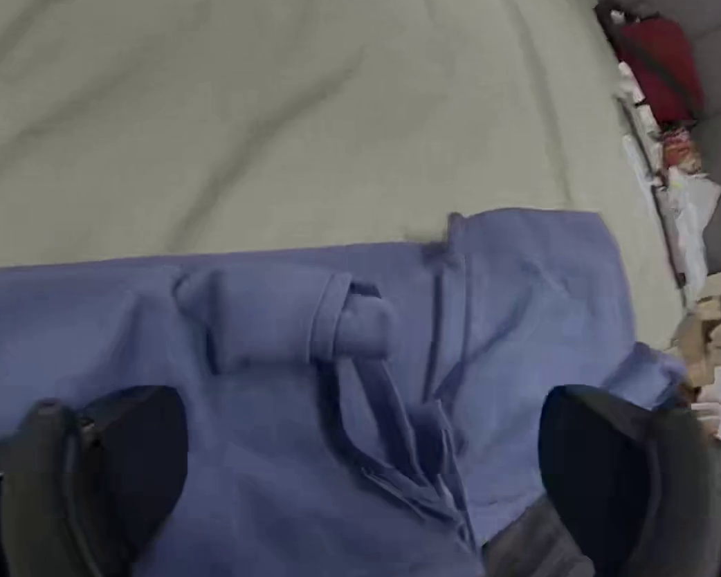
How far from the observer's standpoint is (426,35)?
24.1cm

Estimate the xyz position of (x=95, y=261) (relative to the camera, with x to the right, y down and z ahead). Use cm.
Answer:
(-9.2, -0.5, 11.8)

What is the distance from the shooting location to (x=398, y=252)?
181 millimetres

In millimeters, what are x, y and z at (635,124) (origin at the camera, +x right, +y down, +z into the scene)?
(466, -253, 513)

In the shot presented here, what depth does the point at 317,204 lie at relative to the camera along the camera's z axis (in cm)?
17.0

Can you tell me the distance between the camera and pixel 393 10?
22.7 cm

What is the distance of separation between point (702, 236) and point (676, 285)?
0.312 metres

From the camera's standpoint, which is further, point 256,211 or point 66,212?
point 256,211

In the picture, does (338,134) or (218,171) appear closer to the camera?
(218,171)

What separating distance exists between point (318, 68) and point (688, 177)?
0.750 m

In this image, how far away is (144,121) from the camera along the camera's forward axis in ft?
0.435

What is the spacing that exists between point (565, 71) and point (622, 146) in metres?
0.144

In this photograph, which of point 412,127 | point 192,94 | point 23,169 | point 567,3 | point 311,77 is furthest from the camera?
point 567,3

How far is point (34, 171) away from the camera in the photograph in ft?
0.352

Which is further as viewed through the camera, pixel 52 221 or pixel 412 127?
pixel 412 127

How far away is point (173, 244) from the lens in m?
0.134

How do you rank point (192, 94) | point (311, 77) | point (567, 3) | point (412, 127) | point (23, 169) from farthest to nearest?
1. point (567, 3)
2. point (412, 127)
3. point (311, 77)
4. point (192, 94)
5. point (23, 169)

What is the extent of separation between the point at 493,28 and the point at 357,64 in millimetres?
204

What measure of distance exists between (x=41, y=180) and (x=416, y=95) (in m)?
0.206

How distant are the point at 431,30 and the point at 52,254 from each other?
27.9 cm

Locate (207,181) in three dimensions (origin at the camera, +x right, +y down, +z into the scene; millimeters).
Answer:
(-61, -41, 144)

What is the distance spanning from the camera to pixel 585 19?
0.528 meters

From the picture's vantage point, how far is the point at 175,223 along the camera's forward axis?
0.136 m
